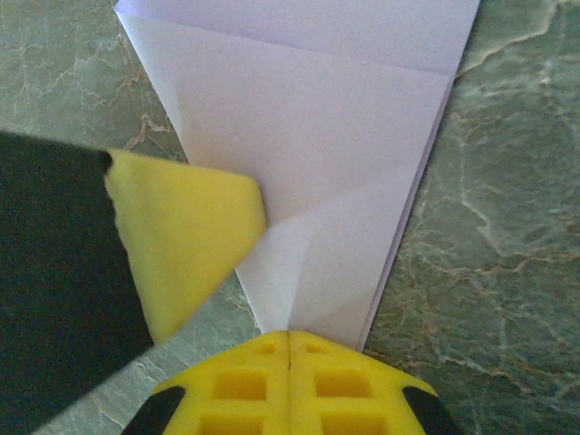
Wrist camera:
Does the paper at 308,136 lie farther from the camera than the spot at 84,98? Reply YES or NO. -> NO
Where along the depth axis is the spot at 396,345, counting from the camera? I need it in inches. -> 3.1
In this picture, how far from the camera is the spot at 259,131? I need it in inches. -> 3.5
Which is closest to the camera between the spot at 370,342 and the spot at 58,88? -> spot at 370,342
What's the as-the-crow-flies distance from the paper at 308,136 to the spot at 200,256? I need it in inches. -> 1.4
